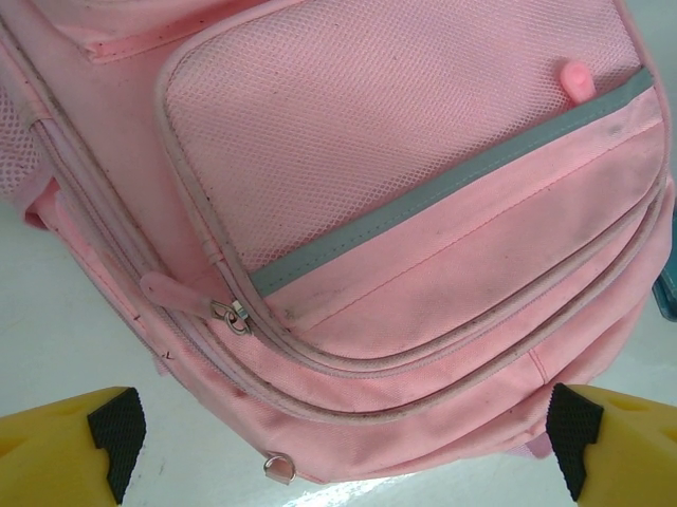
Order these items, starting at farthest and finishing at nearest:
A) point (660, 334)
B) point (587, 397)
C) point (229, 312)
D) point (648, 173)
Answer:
point (660, 334) → point (648, 173) → point (229, 312) → point (587, 397)

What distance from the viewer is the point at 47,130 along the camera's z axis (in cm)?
15.9

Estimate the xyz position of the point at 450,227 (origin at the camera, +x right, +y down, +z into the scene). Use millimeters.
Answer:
(45, -10, 170)

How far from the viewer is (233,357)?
157mm

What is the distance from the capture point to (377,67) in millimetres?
171

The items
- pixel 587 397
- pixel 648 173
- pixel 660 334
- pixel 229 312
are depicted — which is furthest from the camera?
pixel 660 334

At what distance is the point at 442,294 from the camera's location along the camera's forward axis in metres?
0.169

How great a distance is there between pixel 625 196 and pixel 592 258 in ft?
0.114

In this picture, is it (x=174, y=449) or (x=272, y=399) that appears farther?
(x=174, y=449)

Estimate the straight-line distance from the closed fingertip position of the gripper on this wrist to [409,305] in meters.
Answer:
0.076

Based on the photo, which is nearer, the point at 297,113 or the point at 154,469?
the point at 297,113

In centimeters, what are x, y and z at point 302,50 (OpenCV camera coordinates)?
(-1.4, -7.9, 16.1)

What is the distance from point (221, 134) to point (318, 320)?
0.076 m

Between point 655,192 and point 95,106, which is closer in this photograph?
point 95,106

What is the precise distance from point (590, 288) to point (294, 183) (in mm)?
154

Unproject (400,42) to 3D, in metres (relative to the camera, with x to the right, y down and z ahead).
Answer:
(0.026, -0.089, 0.176)

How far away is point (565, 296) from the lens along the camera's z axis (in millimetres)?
196

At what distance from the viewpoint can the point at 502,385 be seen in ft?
0.659

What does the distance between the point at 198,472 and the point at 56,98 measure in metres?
0.208

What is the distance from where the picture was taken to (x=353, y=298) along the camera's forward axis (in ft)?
0.512

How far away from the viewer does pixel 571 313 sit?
19.9 cm

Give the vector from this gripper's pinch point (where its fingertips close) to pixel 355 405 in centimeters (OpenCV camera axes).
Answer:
(0.5, 2.8, 7.7)

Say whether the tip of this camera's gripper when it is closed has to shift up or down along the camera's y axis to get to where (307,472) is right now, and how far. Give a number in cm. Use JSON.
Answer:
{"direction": "down", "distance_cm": 5.7}

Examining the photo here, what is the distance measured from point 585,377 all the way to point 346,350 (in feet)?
0.480

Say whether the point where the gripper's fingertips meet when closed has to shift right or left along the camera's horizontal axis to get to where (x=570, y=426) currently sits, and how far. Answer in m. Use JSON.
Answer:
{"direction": "right", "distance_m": 0.047}

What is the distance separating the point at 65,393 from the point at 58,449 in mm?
198

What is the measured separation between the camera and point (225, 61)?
0.498ft
